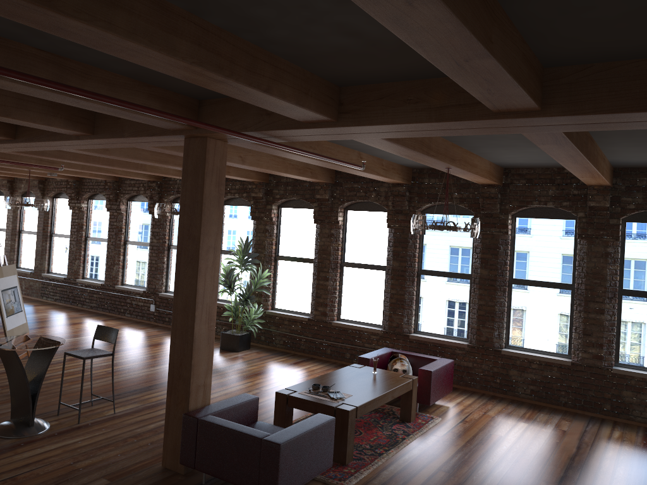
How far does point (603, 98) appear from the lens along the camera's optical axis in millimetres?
3290

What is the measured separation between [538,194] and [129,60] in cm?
663

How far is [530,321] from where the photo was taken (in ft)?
27.1

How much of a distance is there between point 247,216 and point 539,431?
21.7 feet

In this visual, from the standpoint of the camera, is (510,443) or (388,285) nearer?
(510,443)

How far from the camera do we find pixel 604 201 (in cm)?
748

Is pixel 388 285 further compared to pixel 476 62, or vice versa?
pixel 388 285

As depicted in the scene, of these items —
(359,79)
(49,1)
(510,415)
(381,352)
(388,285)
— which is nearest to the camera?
(49,1)

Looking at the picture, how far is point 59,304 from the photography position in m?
14.0

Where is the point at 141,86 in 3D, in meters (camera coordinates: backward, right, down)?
(-4.48, -1.46, -1.04)

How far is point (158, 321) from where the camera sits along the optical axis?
12.2 m

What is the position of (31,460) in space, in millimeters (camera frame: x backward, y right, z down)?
(-5163, -2690, 2252)

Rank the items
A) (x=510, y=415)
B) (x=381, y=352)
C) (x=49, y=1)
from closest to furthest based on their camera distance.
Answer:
(x=49, y=1) < (x=510, y=415) < (x=381, y=352)

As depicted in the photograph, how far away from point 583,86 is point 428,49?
4.61 feet

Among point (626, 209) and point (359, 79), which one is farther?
point (626, 209)

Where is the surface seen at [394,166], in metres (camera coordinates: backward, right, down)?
(-8.58, 1.09, -0.77)

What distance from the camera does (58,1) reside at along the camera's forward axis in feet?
7.57

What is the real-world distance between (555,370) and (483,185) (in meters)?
2.81

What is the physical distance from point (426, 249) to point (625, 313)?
9.80 feet

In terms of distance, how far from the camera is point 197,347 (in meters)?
5.14

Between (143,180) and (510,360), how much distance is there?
8.57 m

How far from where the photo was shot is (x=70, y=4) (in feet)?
7.72

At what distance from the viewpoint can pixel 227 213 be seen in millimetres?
11527
